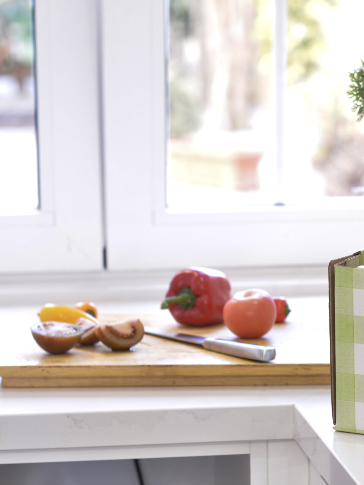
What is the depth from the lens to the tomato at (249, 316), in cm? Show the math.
Edge pixels: (222, 313), (276, 313)
True size across the view ≈ 6.9 cm
Size in the image = 276 - 222 = 54 px
Focal length ≈ 1620 px
Distance from the camera = focal length × true size / size in the image = 1620 × 6.9 / 54 = 207.0 cm
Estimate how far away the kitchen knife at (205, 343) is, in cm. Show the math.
Edge pixels: (146, 333), (275, 355)
True size across the view ≈ 16.8 cm
Size in the image = √((275 - 146)² + (355 - 333)²) = 131 px
Distance from the camera = focal length × true size / size in the image = 1620 × 16.8 / 131 = 207.8 cm
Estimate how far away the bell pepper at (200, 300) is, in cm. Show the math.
Edge pixels: (165, 296), (231, 296)
True size across the view ≈ 8.7 cm
Size in the image = 231 - 165 = 66 px
Distance from the camera = focal length × true size / size in the image = 1620 × 8.7 / 66 = 213.5 cm
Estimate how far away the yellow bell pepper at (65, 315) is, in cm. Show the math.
Edge pixels: (38, 316), (98, 320)
True size across the view ≈ 8.0 cm
Size in the image = √((98 - 38)² + (320 - 316)²) = 60 px
Distance from the camera = focal length × true size / size in the image = 1620 × 8.0 / 60 = 216.0 cm
